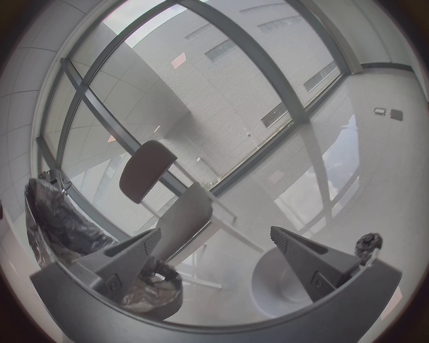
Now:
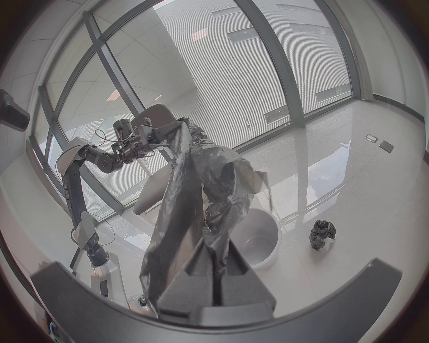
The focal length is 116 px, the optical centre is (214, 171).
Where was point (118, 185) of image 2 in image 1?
[130, 224]
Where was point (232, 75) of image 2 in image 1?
[220, 89]
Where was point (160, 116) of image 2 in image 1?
[154, 153]
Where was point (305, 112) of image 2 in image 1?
[304, 105]
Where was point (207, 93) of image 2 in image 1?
[200, 115]
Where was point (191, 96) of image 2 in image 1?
[185, 122]
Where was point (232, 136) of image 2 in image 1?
[237, 152]
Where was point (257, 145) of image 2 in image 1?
[266, 154]
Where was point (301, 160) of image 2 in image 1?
[319, 160]
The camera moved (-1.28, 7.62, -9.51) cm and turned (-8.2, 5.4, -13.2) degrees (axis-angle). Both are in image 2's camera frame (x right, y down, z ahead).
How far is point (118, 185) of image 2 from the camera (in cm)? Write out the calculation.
In image 1: (130, 224)
Lens distortion: too large to triangulate
Depth ≈ 141.8 cm
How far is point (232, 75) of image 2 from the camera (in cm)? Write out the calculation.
In image 1: (220, 89)
Lens distortion: too large to triangulate
Depth ≈ 92.9 cm
